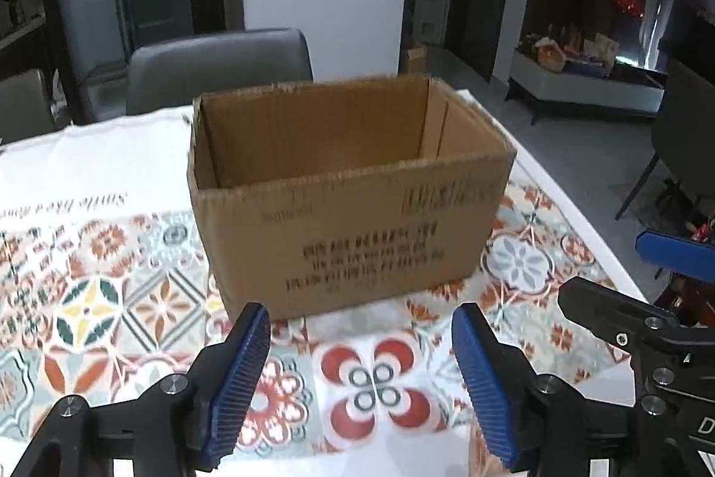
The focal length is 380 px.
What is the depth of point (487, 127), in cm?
29.5
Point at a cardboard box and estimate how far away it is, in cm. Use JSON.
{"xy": [332, 196], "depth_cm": 23.4}
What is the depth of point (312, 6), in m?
1.217
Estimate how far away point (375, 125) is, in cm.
37.9
